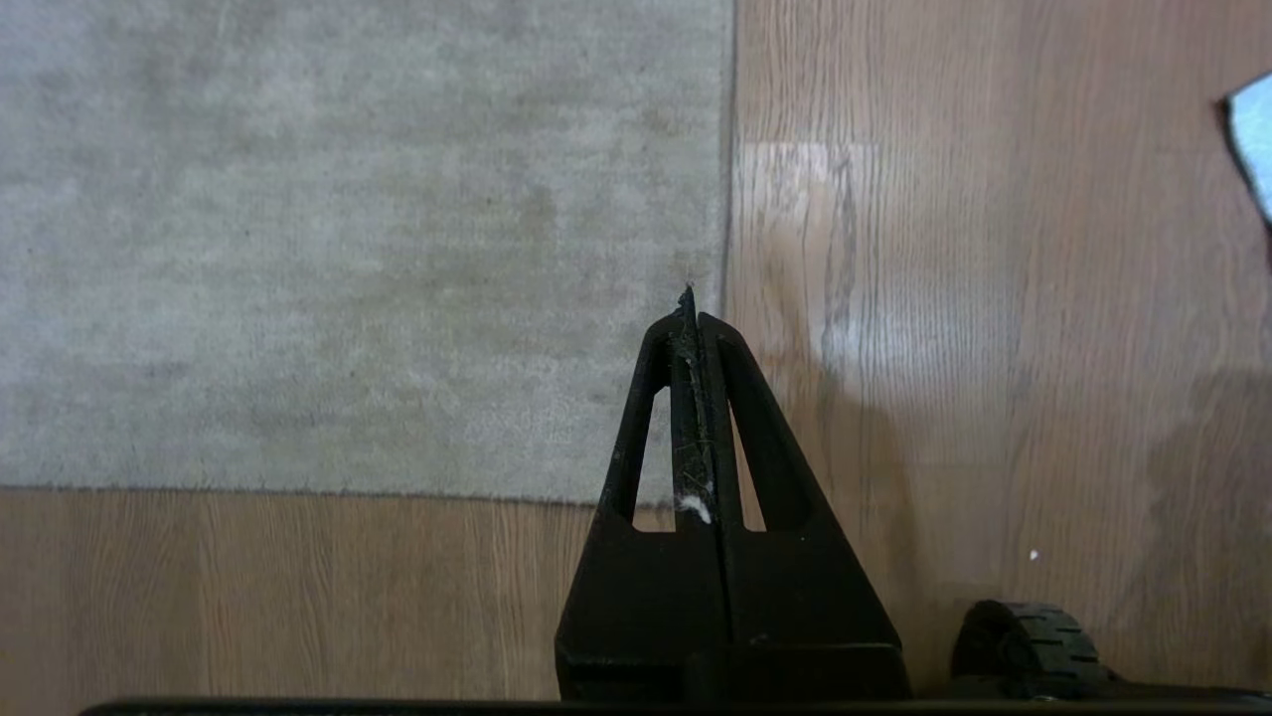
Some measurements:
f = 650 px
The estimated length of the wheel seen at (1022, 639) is 112 mm.
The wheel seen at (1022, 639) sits 512 mm from the camera.
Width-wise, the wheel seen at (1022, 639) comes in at 58 mm.
